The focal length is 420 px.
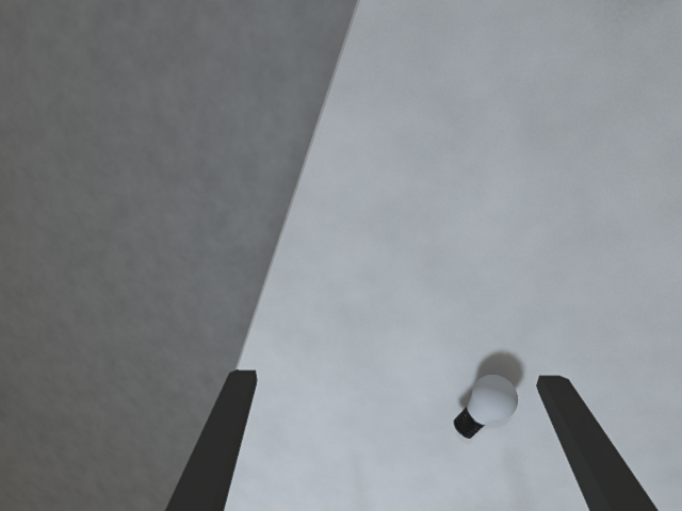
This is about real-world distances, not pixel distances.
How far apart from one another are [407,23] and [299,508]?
1.101 ft

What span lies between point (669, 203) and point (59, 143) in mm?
1444

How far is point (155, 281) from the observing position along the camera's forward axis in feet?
4.212

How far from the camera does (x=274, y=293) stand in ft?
0.894

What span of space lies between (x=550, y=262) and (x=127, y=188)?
4.056 feet

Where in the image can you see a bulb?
[487,405]

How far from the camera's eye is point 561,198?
0.209 metres

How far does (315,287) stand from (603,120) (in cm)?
17.3

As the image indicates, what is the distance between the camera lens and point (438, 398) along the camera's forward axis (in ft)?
0.861

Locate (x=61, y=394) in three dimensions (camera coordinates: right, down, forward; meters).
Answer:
(-1.040, 0.517, 1.576)

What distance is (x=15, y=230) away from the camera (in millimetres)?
1382

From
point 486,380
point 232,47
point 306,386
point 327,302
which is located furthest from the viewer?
point 232,47

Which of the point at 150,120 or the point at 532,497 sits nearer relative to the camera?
the point at 532,497

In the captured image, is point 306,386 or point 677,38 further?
point 306,386

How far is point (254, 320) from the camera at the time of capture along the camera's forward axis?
284mm

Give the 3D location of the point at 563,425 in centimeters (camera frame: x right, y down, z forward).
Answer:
(5.2, 4.0, 9.9)

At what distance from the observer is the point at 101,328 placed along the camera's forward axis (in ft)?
4.624

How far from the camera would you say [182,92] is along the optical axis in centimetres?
106.9
